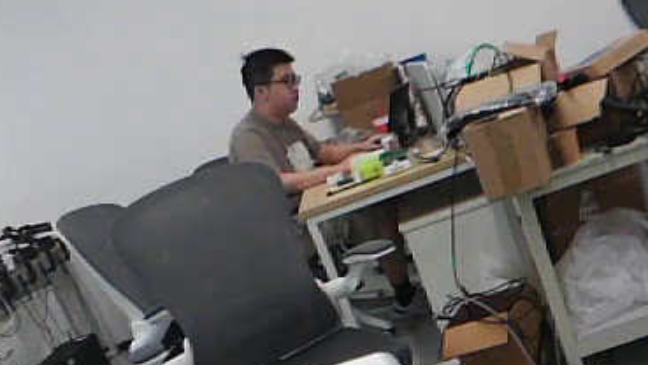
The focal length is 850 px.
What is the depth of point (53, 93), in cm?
449.8
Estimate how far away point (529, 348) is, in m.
2.869
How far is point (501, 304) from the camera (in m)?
2.967
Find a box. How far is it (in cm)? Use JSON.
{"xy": [504, 146], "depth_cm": 243.3}
